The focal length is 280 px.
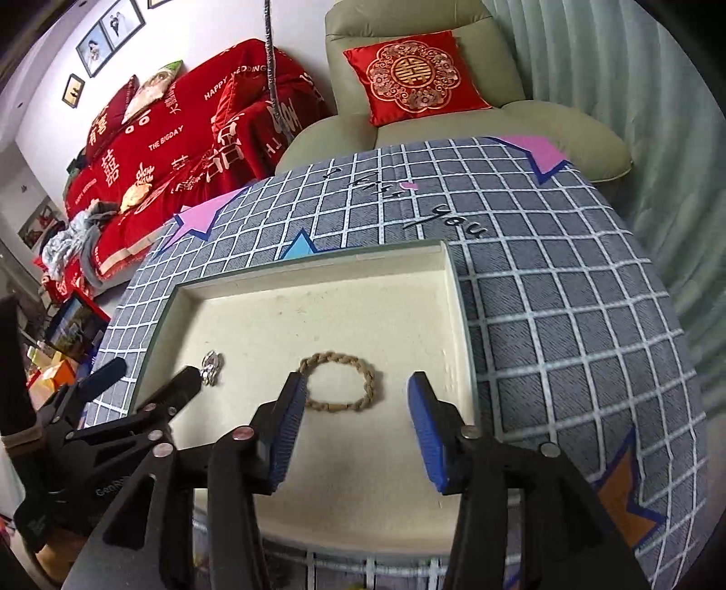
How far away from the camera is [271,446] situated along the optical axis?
0.246 feet

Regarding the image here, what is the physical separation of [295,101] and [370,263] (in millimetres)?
1162

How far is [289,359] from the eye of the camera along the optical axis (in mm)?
216

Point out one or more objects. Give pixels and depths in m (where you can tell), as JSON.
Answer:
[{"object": "cream felt tray", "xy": [393, 325], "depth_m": 0.210}, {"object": "pink stone", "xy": [211, 367], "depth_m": 0.227}, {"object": "braided tan bracelet", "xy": [340, 381]}, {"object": "grey checked tablecloth", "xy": [567, 318], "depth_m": 0.173}]

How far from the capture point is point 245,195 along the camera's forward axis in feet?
1.42

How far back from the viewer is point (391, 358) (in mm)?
196

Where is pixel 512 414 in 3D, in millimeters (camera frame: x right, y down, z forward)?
(102, 67, 151)

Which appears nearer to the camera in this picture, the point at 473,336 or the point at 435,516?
the point at 435,516

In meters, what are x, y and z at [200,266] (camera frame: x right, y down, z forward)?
(-0.214, -0.062, 0.342)

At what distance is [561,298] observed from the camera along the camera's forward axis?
0.18m

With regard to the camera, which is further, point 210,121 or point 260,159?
point 210,121

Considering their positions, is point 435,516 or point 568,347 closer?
point 435,516

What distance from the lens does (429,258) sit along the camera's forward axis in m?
0.22

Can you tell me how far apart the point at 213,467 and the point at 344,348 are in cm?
15.2

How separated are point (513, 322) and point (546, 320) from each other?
0.095 ft

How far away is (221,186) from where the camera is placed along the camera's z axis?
2.662 ft

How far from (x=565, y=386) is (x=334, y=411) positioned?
6.46 inches

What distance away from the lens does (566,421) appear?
0.14m
